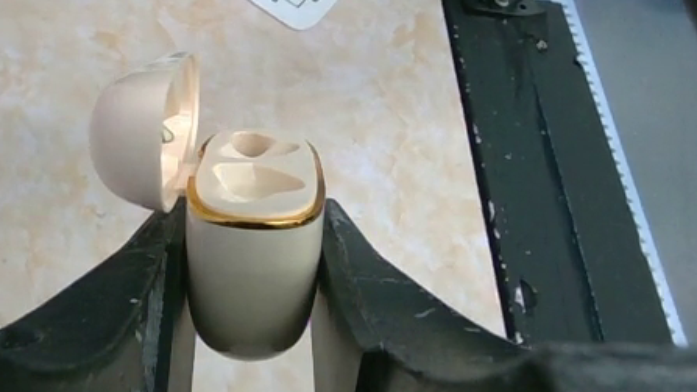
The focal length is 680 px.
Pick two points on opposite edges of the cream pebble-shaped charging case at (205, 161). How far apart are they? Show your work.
Actual size ≈ 5.4 cm
Endpoints: (145, 66), (306, 321)
Apparent size = √((306 − 145)² + (321 − 66)²) = 302 px
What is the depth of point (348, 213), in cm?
45.8
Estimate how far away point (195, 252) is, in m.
0.105
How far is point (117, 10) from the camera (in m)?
0.506
